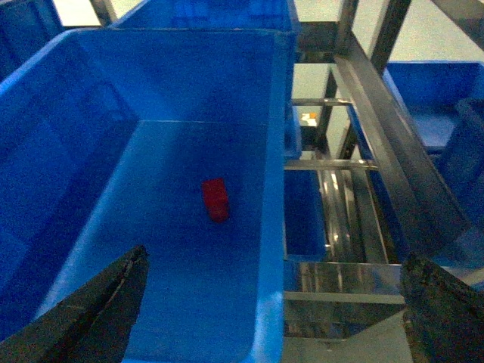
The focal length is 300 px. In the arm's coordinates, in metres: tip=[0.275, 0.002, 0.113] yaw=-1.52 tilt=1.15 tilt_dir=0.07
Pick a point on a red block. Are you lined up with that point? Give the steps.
Red block: at (215, 198)
Going straight down, the gripper lands at: (268, 316)
Offset right in the picture ≈ -0.062 m
Offset up in the picture ≈ 0.177 m
Picture right, in the arm's axes = (cos(yaw), sin(yaw)) = (cos(-1.52), sin(-1.52)) = (0.051, -0.999)
Picture up, in the arm's axes = (-sin(yaw), cos(yaw)) = (0.999, 0.051)
Move = offset right * picture right + offset up * picture up = -0.062 * (0.051, -0.999) + 0.177 * (0.999, 0.051) = (0.174, 0.071) m
Target = tip + move = (0.275, 0.002) + (0.174, 0.071) = (0.449, 0.073) m
Length of the move = sqrt(0.174^2 + 0.071^2) = 0.188 m
Lined up (within 0.02 m)? 0.188 >= 0.02, so no
